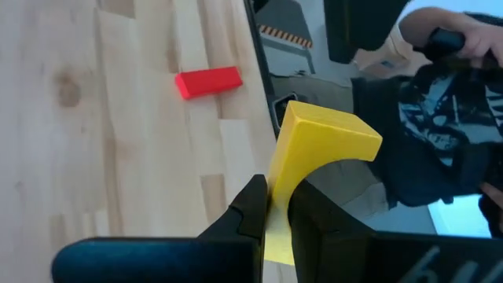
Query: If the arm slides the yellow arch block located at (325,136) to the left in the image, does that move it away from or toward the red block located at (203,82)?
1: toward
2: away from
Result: 1
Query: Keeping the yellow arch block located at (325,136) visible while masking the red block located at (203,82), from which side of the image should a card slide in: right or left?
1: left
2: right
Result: 1
